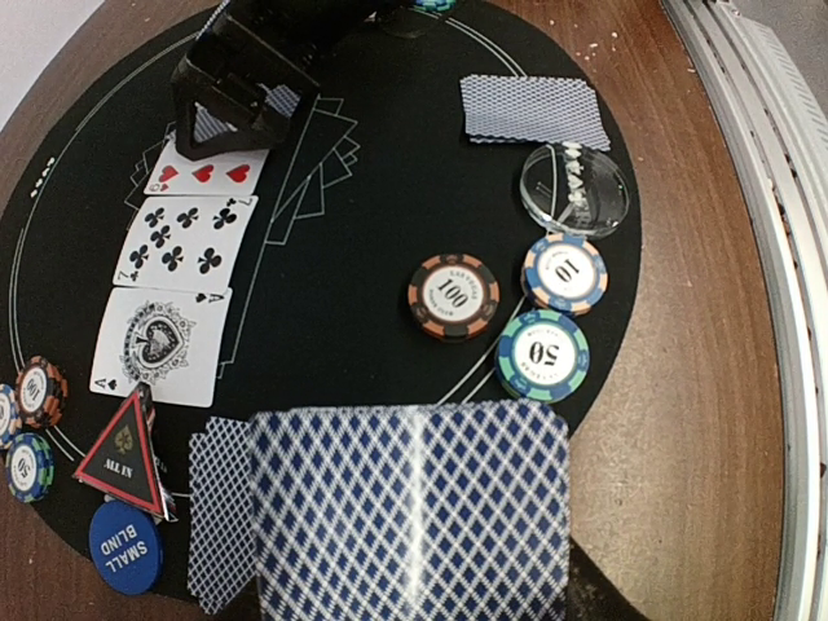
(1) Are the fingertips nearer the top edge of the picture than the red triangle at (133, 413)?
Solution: No.
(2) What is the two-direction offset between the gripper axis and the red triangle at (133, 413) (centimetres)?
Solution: Move 14.2 centimetres to the left and 2.5 centimetres down.
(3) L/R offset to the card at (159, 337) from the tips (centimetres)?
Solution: Probably 14.0 centimetres to the left.
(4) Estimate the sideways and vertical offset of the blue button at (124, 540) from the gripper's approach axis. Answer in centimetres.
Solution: The alignment correction needed for the blue button at (124, 540) in the gripper's frame is 14.8 centimetres to the left and 7.5 centimetres down.
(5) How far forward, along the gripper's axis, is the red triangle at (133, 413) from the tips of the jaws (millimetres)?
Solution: Around 77 millimetres forward.
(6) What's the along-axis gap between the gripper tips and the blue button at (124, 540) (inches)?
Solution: I'd say 1.5 inches.
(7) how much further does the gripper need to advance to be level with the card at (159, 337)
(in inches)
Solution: Approximately 4.4 inches.
